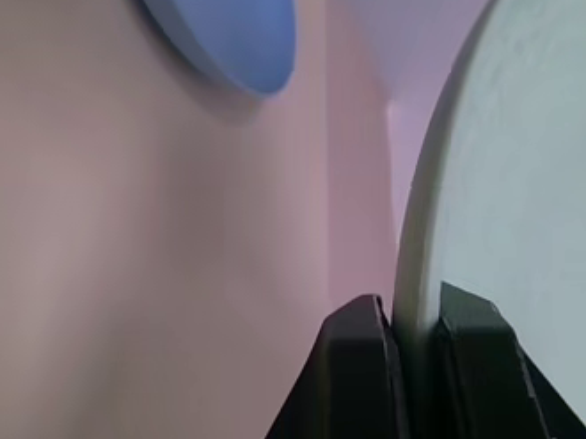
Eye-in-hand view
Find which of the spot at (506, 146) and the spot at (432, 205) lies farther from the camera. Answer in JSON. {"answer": "spot at (506, 146)"}
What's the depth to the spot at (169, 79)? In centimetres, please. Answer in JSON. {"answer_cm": 36.1}
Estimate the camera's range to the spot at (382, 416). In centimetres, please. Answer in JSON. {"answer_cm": 6.6}
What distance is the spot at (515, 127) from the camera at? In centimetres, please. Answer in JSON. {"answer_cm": 12.4}
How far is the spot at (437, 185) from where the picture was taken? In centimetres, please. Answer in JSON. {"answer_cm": 8.5}
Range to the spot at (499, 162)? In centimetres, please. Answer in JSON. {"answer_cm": 12.0}
